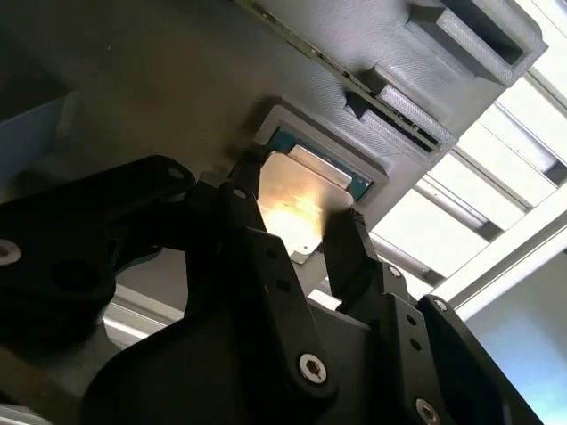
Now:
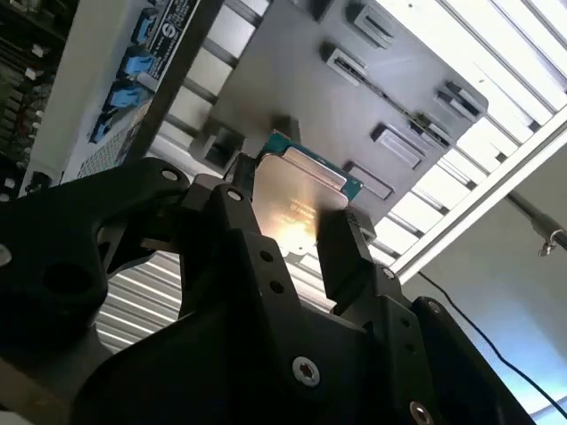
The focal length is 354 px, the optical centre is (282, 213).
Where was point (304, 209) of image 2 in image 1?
moved
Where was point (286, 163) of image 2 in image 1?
moved
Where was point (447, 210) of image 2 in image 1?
[441, 279]
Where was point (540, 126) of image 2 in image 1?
out of view
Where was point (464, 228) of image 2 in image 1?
[472, 310]
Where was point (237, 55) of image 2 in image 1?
out of view
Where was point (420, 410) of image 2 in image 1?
on the gripper
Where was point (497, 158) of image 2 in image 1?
[547, 176]
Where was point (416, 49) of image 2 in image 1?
out of view
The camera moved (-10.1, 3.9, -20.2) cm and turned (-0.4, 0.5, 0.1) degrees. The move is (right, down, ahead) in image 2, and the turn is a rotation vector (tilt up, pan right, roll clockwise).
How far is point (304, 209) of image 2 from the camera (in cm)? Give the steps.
In image 1: it moved, so can't triangulate
Depth by eye ≈ 14.7 cm
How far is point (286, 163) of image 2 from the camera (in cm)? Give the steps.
In image 1: it moved, so can't triangulate
Depth by eye ≈ 13.4 cm
